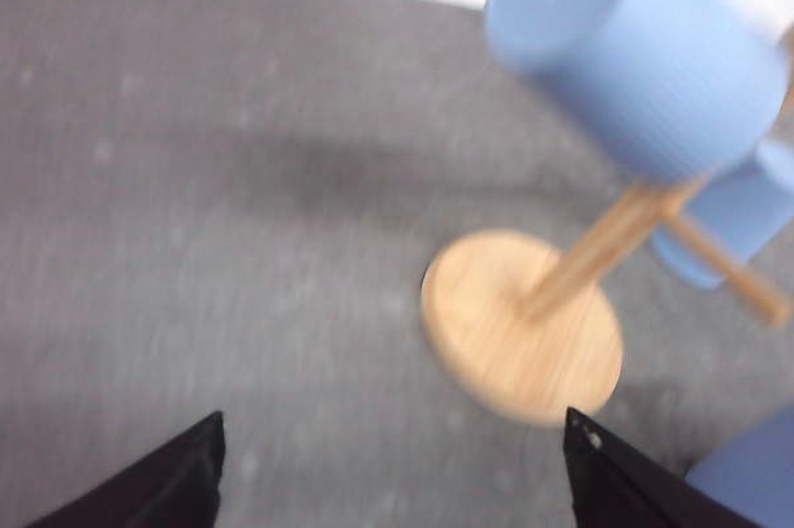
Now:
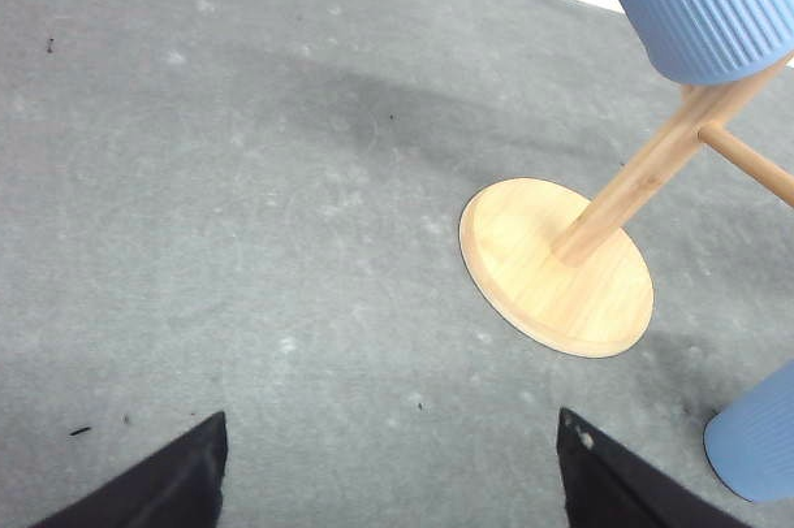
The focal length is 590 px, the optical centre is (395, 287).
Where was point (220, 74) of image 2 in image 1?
[154, 162]
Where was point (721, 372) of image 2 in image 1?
[696, 415]
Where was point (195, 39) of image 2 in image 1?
[124, 125]
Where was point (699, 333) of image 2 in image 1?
[670, 377]
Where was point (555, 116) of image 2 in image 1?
[508, 153]
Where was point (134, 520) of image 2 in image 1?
on the gripper
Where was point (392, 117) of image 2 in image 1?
[340, 182]
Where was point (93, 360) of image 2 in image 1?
hidden
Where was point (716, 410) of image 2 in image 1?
[694, 457]
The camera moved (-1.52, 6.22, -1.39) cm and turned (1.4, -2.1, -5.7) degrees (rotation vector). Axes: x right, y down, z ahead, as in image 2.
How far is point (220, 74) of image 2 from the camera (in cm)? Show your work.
Same point in image 1: (154, 162)
Lens distortion: small
Without the rotation = (154, 162) rotated by (-1.4, 2.1, 5.7) degrees = (193, 157)
Disparity in y = 157 - 74 = 83 px
Pixels from centre = 157 - 287 = -130 px
Depth = (focal length * move down - pixels from centre * move ahead) / disparity = (590 * 6.22 - (-130) * (-1.39)) / 83 = (3669.8 - 180.7) / 83 = 3489.1 / 83 = 42.0 cm
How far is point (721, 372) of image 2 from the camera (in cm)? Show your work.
Same point in image 1: (696, 415)
Lens distortion: small
Without the rotation = (696, 415) rotated by (-1.4, 2.1, 5.7) degrees = (710, 464)
Disparity in y = 464 - 372 = 92 px
Pixels from centre = 464 - 287 = 177 px
Depth = (focal length * move down - pixels from centre * move ahead) / disparity = (590 * 6.22 - 177 * (-1.39)) / 92 = (3669.8 - (-246.03)) / 92 = 3915.83 / 92 = 42.6 cm
